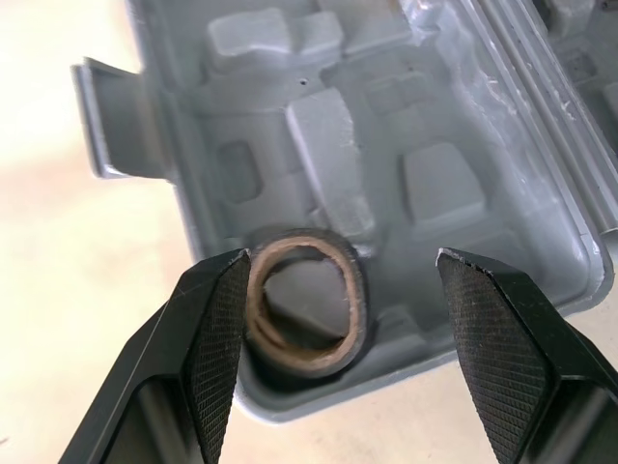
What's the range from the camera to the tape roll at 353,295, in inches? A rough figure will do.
roughly 5 inches

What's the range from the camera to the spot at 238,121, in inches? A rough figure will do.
roughly 6 inches

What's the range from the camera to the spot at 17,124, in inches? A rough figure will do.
roughly 6 inches

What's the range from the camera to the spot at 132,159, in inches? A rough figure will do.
roughly 5 inches

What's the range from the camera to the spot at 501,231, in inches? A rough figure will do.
roughly 5 inches

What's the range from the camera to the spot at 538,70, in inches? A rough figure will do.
roughly 5 inches

